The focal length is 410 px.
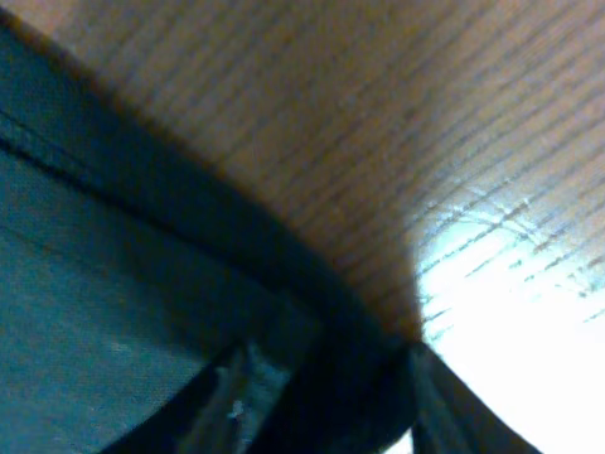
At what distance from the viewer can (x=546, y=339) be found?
88 millimetres

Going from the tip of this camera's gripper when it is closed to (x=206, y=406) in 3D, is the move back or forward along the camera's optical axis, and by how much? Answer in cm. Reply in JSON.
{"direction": "back", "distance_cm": 2.2}

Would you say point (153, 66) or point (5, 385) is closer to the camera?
point (153, 66)

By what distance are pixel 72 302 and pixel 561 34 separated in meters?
0.114

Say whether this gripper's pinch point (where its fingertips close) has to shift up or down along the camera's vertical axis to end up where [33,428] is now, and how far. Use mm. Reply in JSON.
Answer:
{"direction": "down", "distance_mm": 22}

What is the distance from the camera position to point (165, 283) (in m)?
0.092

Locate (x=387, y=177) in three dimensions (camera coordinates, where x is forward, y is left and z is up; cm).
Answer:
(7.8, -1.7, 1.0)

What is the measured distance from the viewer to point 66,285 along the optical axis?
0.316 ft

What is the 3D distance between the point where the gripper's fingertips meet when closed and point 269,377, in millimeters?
14

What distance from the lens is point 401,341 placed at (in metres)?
0.092

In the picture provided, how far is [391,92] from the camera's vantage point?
7.2cm

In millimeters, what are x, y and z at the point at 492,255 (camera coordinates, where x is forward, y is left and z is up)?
(82, -39, -6)

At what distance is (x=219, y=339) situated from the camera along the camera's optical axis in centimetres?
9.7

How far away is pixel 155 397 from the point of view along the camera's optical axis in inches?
4.31

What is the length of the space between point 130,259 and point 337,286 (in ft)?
0.148

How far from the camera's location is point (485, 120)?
0.072m

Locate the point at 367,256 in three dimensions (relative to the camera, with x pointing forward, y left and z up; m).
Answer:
(0.085, -0.014, -0.006)

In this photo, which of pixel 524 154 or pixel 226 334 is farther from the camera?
pixel 226 334

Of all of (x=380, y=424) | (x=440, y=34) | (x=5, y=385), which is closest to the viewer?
(x=440, y=34)

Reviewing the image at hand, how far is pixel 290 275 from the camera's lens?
0.088 m

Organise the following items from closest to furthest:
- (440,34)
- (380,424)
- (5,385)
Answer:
(440,34) → (380,424) → (5,385)

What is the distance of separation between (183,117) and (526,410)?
10.2 cm

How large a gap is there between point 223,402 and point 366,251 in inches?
1.66

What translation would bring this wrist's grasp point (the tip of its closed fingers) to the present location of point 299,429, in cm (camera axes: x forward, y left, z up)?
(0.5, 0.7, -1.5)

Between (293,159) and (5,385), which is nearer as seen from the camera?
(293,159)

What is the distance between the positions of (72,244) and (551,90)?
10.0 centimetres

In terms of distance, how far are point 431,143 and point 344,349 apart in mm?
49
